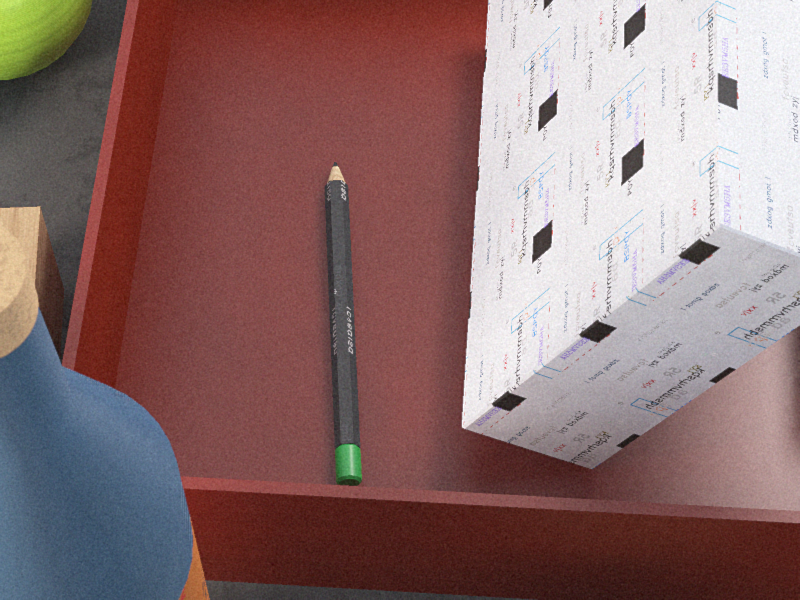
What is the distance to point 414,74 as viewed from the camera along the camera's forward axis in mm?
880

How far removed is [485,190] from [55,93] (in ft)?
0.65

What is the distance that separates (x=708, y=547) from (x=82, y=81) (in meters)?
0.35

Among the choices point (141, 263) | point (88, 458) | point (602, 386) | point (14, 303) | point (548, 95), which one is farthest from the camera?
point (141, 263)

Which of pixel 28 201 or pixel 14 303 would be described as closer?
pixel 14 303

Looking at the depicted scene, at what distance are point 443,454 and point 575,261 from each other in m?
0.11

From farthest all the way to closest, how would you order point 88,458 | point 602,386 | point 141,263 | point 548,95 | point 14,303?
point 141,263
point 548,95
point 602,386
point 88,458
point 14,303

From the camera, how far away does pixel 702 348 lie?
2.294ft

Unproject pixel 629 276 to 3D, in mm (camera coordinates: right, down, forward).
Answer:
(75, -8, 679)

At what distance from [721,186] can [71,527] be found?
0.23 m

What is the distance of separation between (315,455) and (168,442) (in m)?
0.21

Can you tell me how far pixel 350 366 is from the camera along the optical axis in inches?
31.33

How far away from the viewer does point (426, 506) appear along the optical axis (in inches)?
27.47

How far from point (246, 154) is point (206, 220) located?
1.41 inches

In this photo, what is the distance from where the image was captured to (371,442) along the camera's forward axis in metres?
0.79

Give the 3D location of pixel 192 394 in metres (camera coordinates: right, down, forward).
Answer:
(-0.080, 0.036, 0.801)

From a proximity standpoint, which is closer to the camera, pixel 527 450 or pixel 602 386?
pixel 602 386

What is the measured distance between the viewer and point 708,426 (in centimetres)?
79.0

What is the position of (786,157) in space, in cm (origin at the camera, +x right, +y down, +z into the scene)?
(12.3, -4.5, 66.5)

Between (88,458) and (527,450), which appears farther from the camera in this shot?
(527,450)

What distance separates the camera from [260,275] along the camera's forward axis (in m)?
0.83

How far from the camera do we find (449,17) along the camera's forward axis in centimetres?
89.6

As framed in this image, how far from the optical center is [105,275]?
773 millimetres
